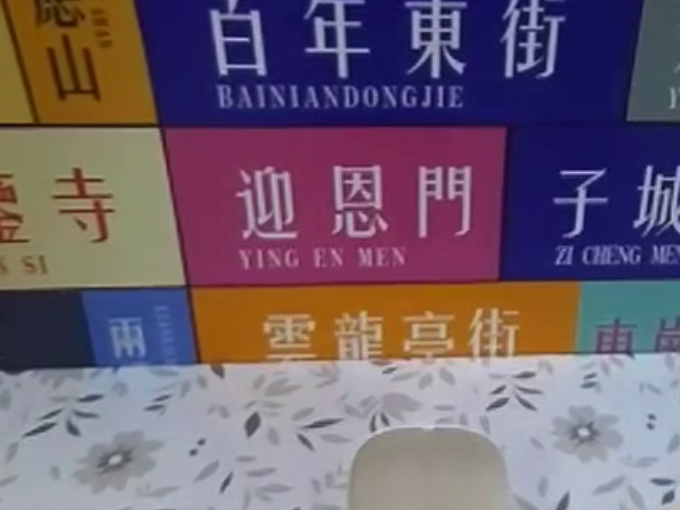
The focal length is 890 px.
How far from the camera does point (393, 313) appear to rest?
89.8 centimetres

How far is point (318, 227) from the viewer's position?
0.861m

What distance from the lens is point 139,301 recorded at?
2.997 feet

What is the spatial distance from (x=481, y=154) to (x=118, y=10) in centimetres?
32.5

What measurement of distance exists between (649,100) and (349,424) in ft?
1.335

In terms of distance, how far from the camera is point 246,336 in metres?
0.923

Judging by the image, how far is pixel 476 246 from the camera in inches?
33.79

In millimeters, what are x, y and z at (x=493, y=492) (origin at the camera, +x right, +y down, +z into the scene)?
(109, 170, 618)

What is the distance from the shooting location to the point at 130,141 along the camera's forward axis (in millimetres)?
827

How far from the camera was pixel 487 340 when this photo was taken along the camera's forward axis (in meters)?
0.907

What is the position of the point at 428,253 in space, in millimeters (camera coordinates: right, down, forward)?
(87, -2, 866)

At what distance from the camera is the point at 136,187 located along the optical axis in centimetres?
84.8

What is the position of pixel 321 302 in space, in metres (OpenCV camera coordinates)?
(-0.016, 0.048, 0.901)

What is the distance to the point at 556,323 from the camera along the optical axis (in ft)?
2.945
